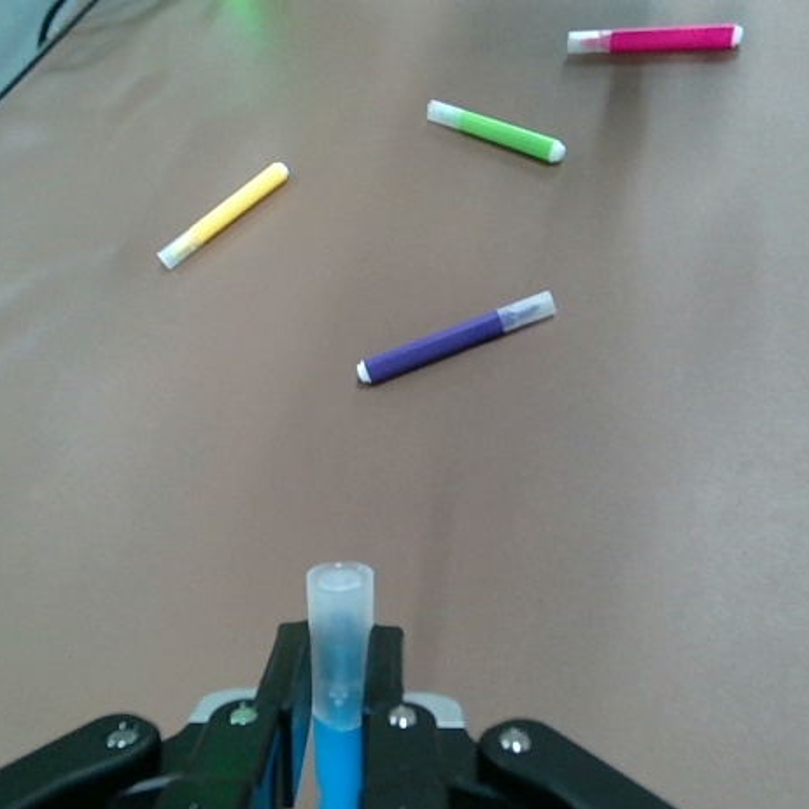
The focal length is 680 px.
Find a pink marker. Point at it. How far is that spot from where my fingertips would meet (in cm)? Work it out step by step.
Where the fingertips would meet: pixel (344, 669), depth: about 16.4 cm
Pink marker: pixel (722, 35), depth: about 51.3 cm
Forward = object depth - fingertip depth = 51.3 - 16.4 = 34.9 cm
Right of the fingertips: about 26.6 cm
Down from the fingertips: about -35.6 cm
Total distance = sqrt(forward^2 + right^2 + down^2) = sqrt(34.9^2 + 26.6^2 + (-35.6)^2) = 56.5 cm
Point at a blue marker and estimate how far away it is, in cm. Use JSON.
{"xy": [340, 587], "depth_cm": 15.4}
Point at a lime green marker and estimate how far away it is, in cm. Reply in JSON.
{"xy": [492, 130], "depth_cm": 53.1}
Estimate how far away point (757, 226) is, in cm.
42.7
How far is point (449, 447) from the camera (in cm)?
40.6
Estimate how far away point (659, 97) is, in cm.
51.3
